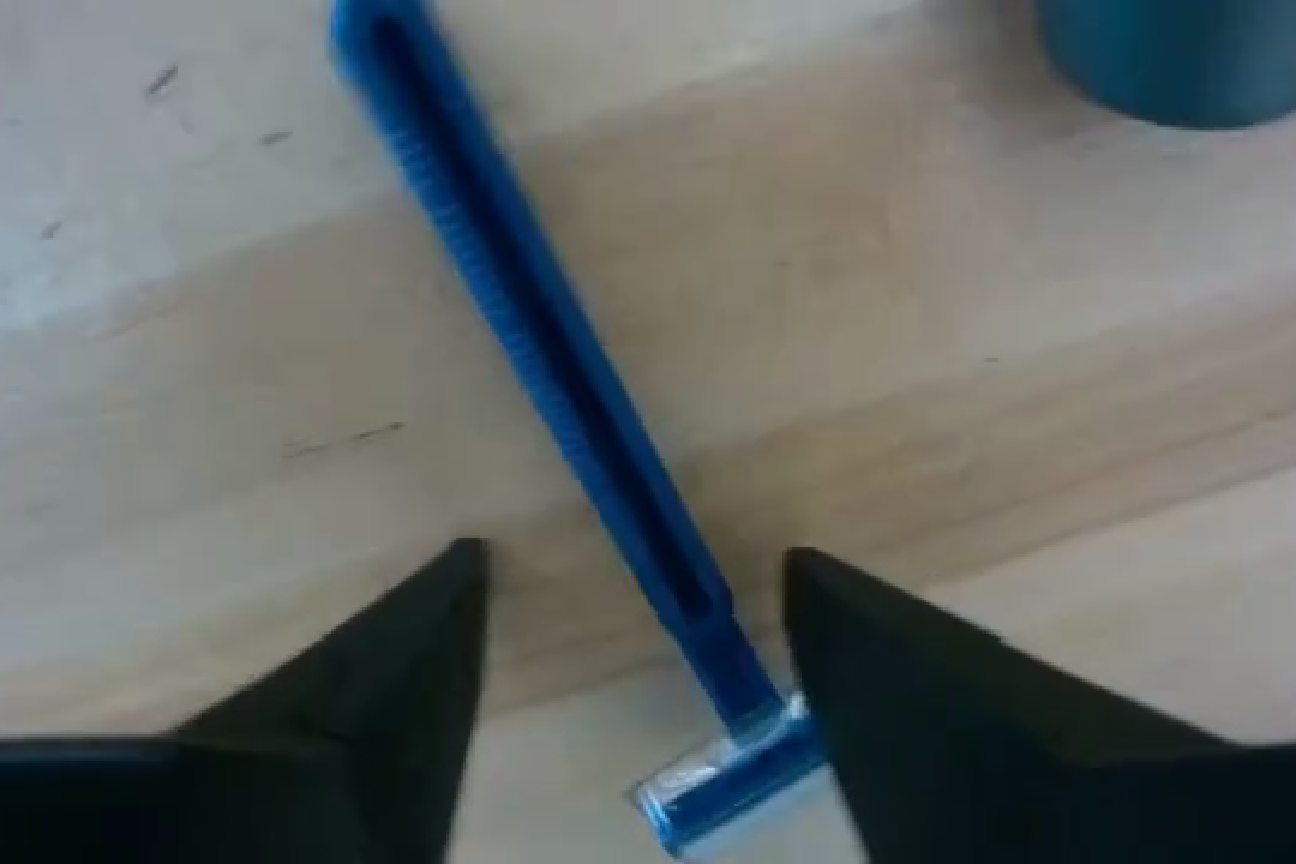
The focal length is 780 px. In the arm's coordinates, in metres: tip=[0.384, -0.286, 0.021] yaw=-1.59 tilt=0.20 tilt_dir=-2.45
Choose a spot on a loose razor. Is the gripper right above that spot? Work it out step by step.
Loose razor: at (550, 409)
Going straight down, the gripper lands at: (640, 575)
Gap right in the image ≈ -0.012 m
Gap up in the image ≈ 0.027 m
Image right, in the arm's axes = (cos(yaw), sin(yaw)) = (cos(-1.59), sin(-1.59)) = (-0.019, -1.000)
Image up, in the arm's axes = (-sin(yaw), cos(yaw)) = (1.000, -0.019)
Move = gap right · image right + gap up · image up = -0.012 · (-0.019, -1.000) + 0.027 · (1.000, -0.019) = (0.027, 0.011) m
Target = tip + move = (0.384, -0.286) + (0.027, 0.011) = (0.411, -0.275) m
Distance to move = √(0.027² + 0.011²) = 0.029 m
Lined up (within 0.02 m)? 0.029 ≥ 0.02, so no
